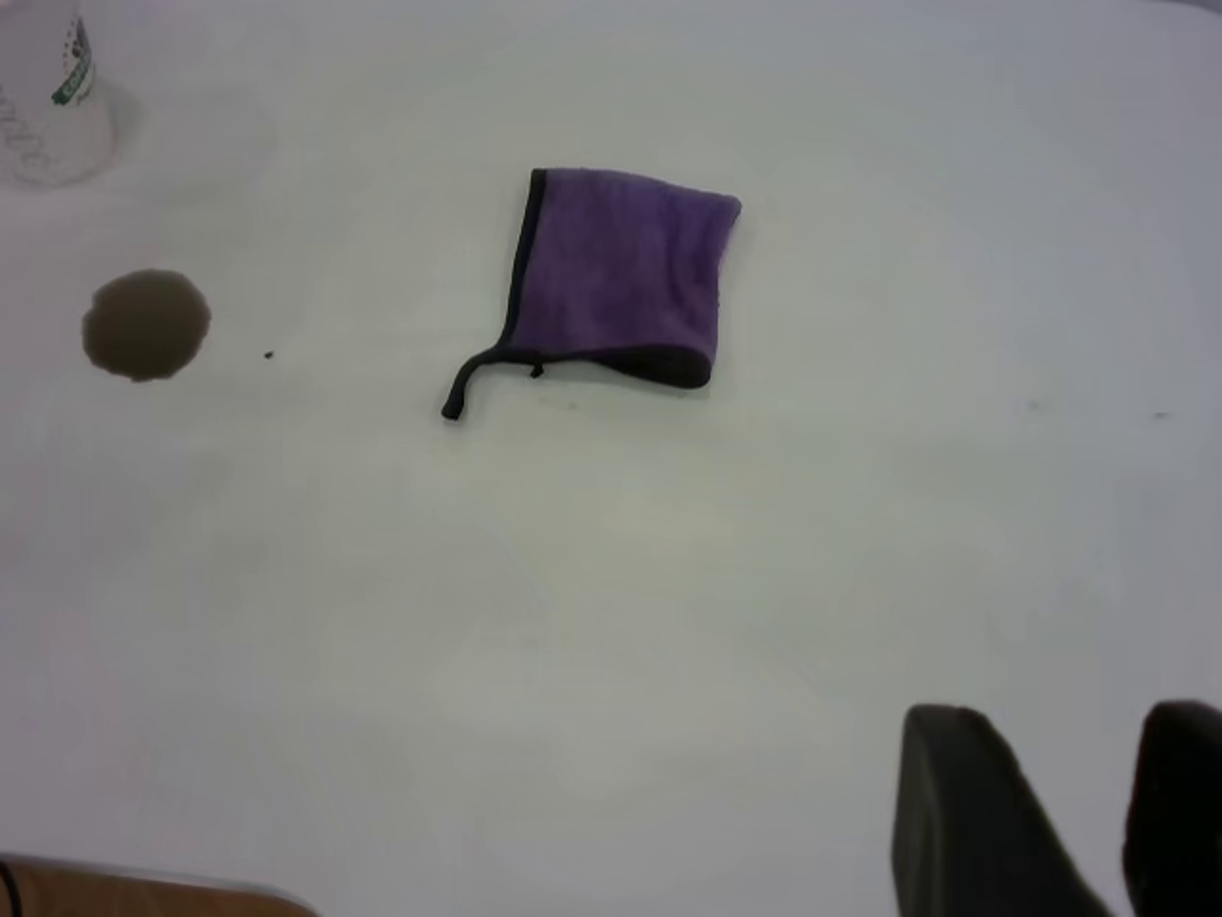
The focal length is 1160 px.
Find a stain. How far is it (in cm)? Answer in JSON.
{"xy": [144, 321], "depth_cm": 57.3}
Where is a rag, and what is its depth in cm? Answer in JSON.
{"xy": [621, 277], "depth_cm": 57.9}
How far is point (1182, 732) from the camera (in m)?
0.117
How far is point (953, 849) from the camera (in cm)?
9.4
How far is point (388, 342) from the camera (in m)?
0.571
